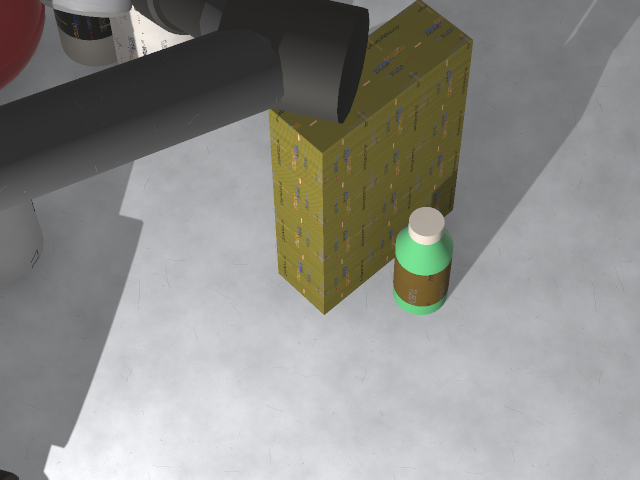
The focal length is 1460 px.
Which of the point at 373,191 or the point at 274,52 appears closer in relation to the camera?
the point at 274,52

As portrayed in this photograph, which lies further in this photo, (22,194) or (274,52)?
(274,52)

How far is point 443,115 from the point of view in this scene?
1.223 m

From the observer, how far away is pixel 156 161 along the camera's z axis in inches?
55.48

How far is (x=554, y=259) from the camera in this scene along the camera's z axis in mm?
1344

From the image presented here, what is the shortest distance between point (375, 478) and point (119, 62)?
47.9 cm

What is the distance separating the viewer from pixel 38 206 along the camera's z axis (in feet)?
4.533

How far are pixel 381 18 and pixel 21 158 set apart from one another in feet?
2.608

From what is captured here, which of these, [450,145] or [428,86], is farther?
[450,145]

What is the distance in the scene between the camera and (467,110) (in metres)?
1.440

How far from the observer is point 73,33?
143.7 centimetres

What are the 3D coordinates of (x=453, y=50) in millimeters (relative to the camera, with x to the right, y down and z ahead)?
(106, -151, 1165)

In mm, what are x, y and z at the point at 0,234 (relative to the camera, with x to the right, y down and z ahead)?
(-277, -5, 1268)

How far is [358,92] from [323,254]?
0.156m

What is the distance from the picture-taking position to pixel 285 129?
1.134m

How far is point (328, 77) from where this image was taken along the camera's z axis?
2.716ft

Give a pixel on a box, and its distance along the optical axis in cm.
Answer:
[371,158], 117.6 cm

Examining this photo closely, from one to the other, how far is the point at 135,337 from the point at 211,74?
53.2 centimetres
